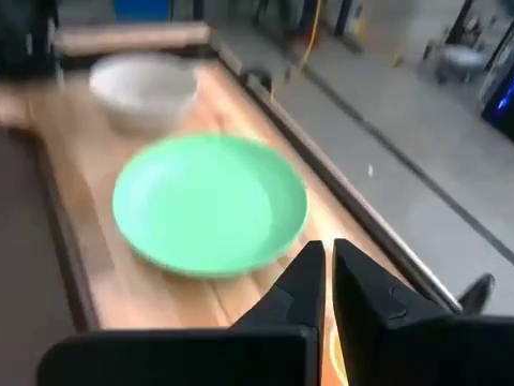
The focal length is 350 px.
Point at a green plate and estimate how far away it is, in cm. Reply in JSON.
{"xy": [211, 194], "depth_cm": 49.8}
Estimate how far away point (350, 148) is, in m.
2.279
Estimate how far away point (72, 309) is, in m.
0.356
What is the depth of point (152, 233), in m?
0.430
